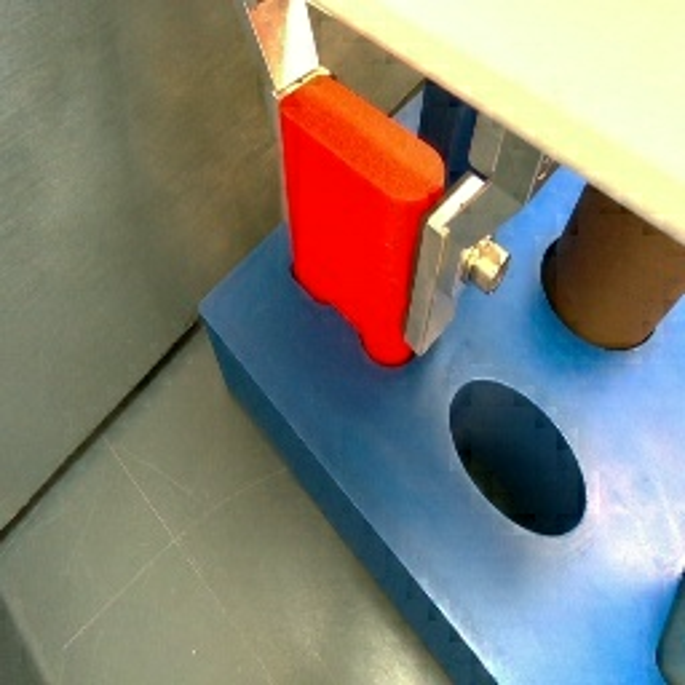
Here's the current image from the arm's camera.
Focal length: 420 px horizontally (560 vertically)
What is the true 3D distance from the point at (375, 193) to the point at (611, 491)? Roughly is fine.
4in.
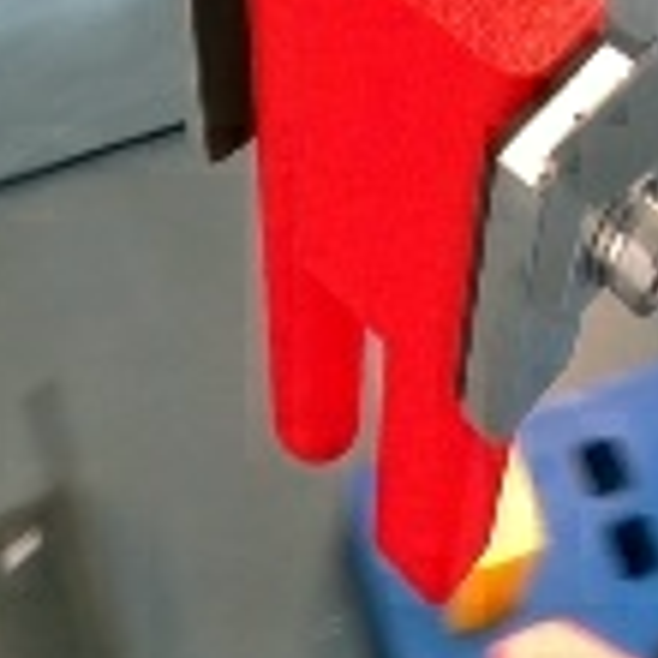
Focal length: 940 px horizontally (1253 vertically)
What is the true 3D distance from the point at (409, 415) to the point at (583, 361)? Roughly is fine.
15in.
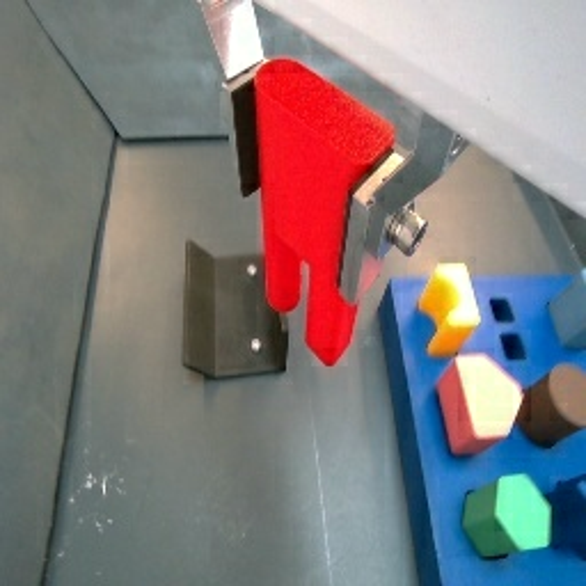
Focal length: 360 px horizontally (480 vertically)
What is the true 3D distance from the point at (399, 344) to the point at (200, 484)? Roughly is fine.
9in.
